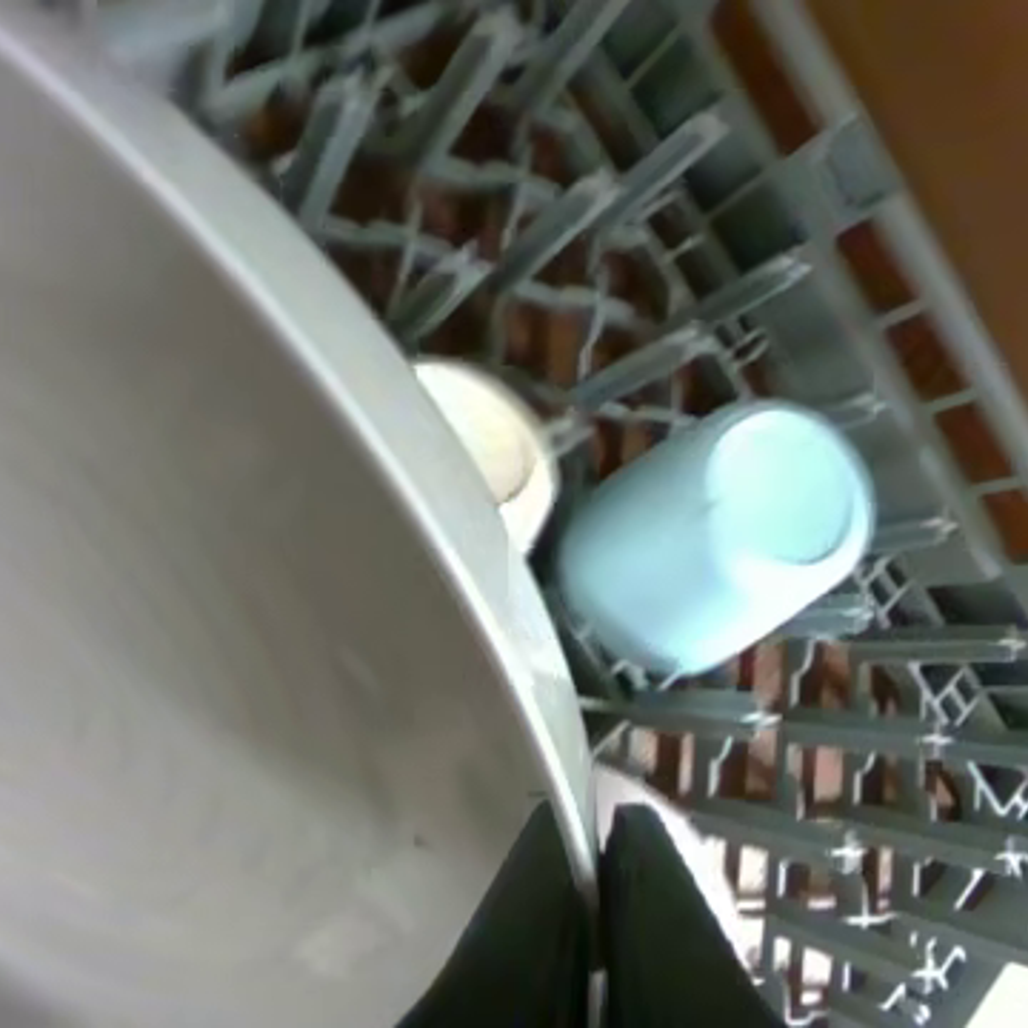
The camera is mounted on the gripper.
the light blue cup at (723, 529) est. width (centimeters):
6.1
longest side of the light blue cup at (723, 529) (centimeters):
10.0
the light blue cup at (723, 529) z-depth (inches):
9.7
